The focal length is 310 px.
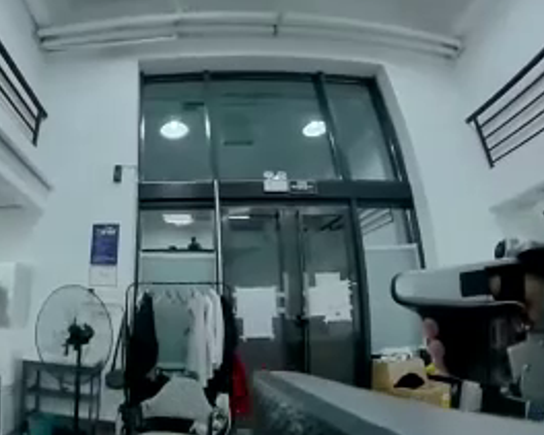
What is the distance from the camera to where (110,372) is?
259.8 centimetres

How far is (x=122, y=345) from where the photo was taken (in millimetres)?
2762

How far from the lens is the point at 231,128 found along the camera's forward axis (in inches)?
173.07

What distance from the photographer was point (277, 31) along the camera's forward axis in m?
4.389

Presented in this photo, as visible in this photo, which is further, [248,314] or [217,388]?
[248,314]

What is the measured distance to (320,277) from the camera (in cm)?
400.9

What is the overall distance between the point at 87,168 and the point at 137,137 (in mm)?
733

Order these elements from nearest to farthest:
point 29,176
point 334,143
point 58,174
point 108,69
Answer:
point 29,176 → point 58,174 → point 108,69 → point 334,143

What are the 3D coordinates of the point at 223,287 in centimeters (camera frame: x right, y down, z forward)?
(-51.8, 79.8, 354.0)

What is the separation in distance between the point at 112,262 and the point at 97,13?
12.876ft

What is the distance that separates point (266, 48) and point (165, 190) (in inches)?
105.04

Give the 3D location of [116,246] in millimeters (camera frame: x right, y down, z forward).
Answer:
(-1627, 314, 3044)

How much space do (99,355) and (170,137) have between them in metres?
2.957

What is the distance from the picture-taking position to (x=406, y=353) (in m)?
3.715

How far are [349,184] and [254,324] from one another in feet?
7.268

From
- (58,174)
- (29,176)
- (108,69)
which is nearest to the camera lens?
(29,176)

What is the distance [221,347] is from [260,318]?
2.957ft

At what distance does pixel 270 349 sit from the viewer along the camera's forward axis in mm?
3573

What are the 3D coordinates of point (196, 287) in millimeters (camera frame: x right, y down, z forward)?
(-778, 767, 3308)

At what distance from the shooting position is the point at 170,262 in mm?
3509

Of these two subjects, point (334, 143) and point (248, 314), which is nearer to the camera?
point (248, 314)

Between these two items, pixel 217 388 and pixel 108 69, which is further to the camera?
pixel 108 69

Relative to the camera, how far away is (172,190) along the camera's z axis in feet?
12.118
